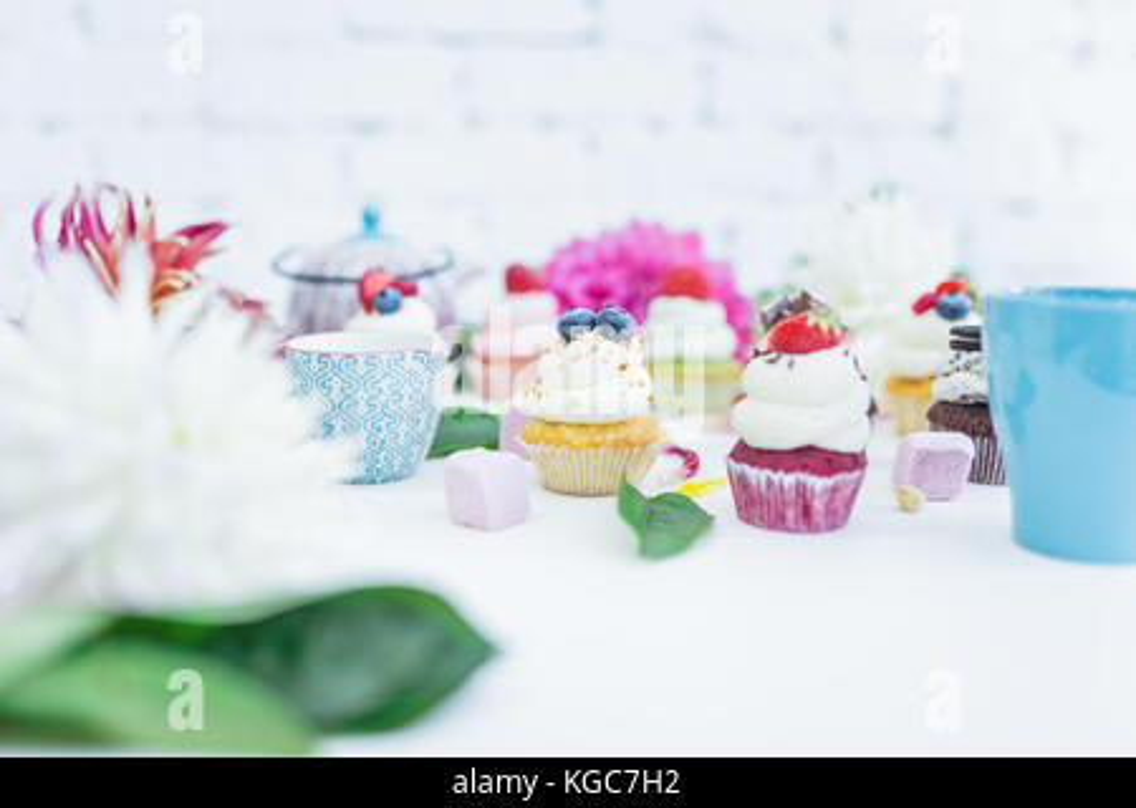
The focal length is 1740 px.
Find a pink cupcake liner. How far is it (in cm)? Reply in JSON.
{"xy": [793, 498], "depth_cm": 80.3}
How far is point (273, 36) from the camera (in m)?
1.429
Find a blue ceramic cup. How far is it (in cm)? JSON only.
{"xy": [372, 397], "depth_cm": 88.3}
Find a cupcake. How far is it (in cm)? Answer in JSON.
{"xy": [801, 427], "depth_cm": 80.3}
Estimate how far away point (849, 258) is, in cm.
111.8
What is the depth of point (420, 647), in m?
0.626
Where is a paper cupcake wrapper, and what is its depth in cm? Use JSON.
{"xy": [591, 468], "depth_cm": 87.4}
